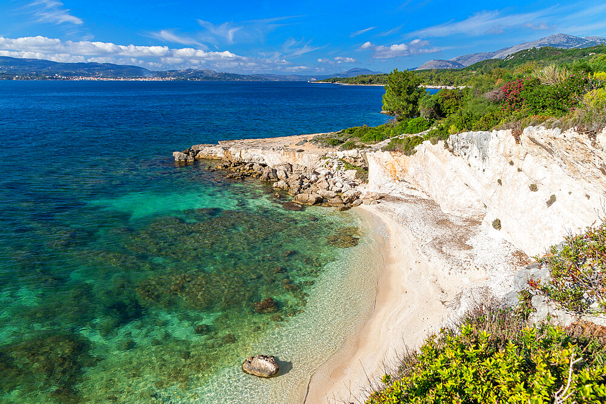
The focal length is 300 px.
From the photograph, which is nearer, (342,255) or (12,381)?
(12,381)

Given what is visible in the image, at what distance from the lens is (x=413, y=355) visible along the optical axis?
10000mm

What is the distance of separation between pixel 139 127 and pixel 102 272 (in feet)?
176

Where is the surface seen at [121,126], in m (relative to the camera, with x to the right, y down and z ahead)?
(-38.19, -15.81, 62.53)

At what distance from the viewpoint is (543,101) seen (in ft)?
58.3

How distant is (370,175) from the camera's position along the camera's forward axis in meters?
31.2

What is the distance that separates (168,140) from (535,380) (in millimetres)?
57334

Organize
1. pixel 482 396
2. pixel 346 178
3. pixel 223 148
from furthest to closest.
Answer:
pixel 223 148 > pixel 346 178 > pixel 482 396

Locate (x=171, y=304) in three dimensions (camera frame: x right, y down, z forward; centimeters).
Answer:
(-691, 543, 1566)

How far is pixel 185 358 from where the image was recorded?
12.7 meters

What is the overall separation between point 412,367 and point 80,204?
3036cm

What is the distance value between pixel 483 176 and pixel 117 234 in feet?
89.0

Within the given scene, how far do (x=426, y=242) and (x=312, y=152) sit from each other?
21.3 meters

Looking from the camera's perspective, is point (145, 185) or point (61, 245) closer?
point (61, 245)

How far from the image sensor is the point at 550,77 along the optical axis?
1947cm

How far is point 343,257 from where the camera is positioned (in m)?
19.8

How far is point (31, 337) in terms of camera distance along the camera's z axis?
43.7ft

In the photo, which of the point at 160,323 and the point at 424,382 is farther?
the point at 160,323

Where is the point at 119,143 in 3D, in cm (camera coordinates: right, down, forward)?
(-3087, -990, 5003)

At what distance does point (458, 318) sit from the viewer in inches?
472

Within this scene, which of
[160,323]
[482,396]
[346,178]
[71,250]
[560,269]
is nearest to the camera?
[482,396]

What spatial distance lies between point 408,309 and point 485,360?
8453 mm

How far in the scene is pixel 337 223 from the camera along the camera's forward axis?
80.7 ft
